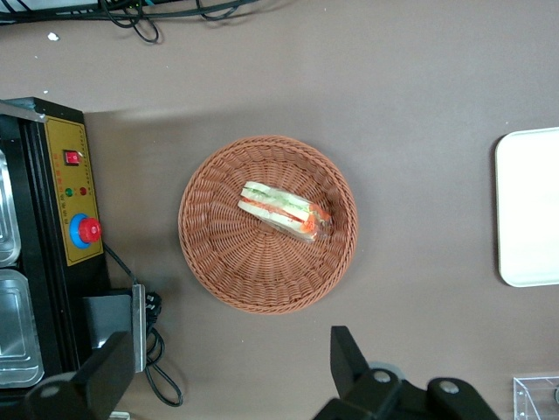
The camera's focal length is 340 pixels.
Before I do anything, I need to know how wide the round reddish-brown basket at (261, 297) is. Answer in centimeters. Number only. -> 29.1
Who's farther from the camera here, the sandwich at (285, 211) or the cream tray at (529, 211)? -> cream tray
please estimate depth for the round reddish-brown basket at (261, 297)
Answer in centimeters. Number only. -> 58.7
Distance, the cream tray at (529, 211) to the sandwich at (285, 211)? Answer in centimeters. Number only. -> 42.8
